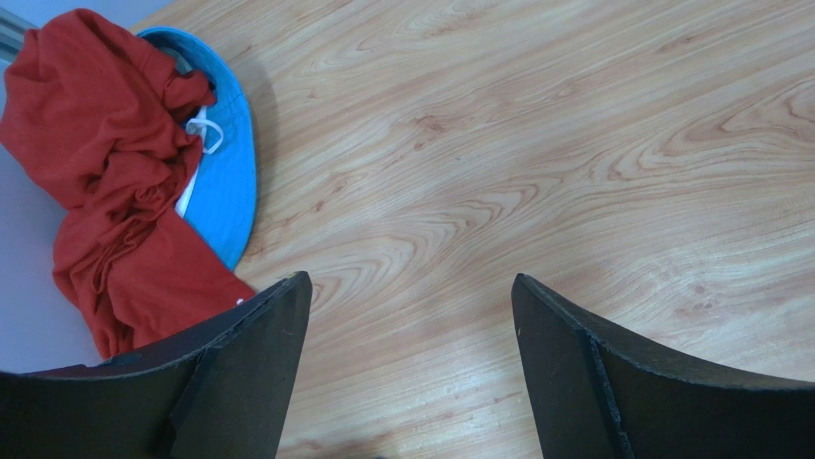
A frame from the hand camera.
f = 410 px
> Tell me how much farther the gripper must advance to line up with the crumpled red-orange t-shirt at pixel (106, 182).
Close to 0.144 m.
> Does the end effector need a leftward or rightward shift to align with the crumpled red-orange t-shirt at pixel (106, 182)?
Pretty sure it's left.
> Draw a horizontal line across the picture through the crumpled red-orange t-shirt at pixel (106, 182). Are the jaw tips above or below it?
In the picture, the jaw tips are below the crumpled red-orange t-shirt at pixel (106, 182).
